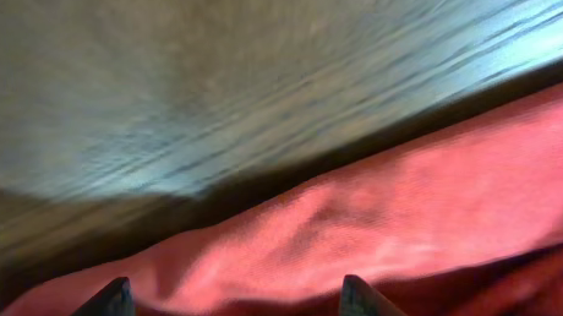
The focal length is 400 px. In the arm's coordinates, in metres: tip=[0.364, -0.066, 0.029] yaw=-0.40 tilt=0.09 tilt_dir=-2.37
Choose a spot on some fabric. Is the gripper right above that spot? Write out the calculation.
Fabric: pixel (474, 221)
Where the gripper would land: (240, 219)
Offset right in the picture ≈ 0.067 m
Offset up in the picture ≈ 0.003 m
Picture right, in the arm's axes = (cos(yaw), sin(yaw)) = (cos(-0.40), sin(-0.40)) = (0.921, -0.389)
Picture up, in the arm's axes = (-sin(yaw), cos(yaw)) = (0.389, 0.921)
Move = offset right * picture right + offset up * picture up = 0.067 * (0.921, -0.389) + 0.003 * (0.389, 0.921) = (0.063, -0.023) m
Goal = tip + move = (0.364, -0.066) + (0.063, -0.023) = (0.427, -0.089) m
Distance to move = sqrt(0.063^2 + (-0.023)^2) = 0.067 m
Lined up (within 0.02 m)? 0.067 >= 0.02, so no
